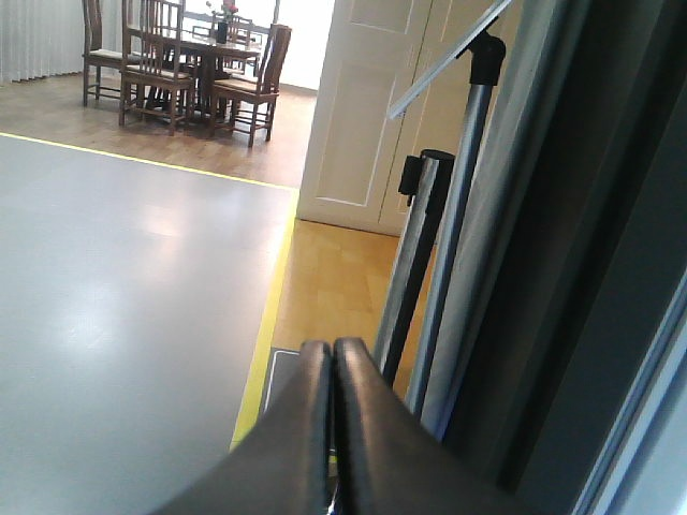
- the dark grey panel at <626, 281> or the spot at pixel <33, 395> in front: the dark grey panel at <626, 281>
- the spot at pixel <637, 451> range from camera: 0.9 feet
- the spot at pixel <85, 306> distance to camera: 6.0 feet
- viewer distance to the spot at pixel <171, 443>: 4.4 feet
